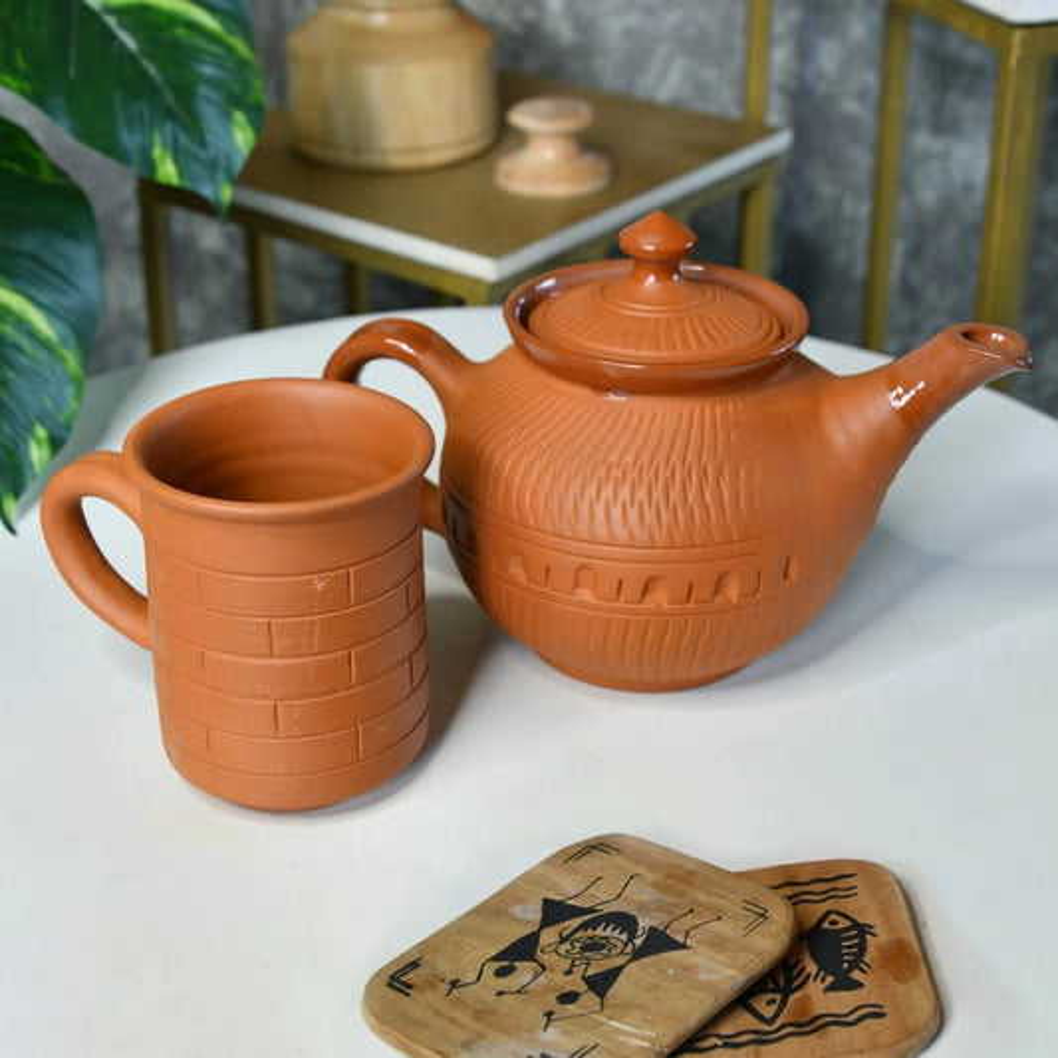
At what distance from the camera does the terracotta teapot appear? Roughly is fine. 27 inches
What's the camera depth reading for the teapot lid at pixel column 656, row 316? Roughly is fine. 28 inches
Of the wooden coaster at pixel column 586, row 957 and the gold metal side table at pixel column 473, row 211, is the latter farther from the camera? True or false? True
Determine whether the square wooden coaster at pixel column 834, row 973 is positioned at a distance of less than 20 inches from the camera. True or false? False
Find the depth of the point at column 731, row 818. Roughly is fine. 27 inches
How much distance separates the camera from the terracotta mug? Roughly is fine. 26 inches
